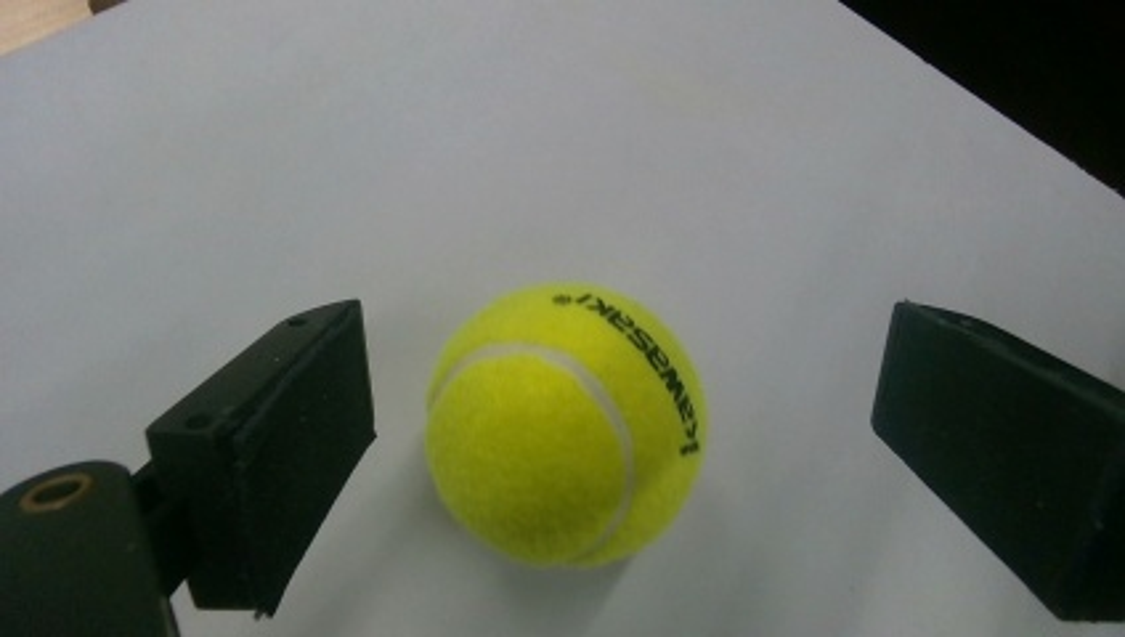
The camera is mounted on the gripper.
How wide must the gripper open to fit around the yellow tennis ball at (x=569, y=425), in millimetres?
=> Around 61 mm across.
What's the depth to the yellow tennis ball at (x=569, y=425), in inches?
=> It's about 4.3 in away.
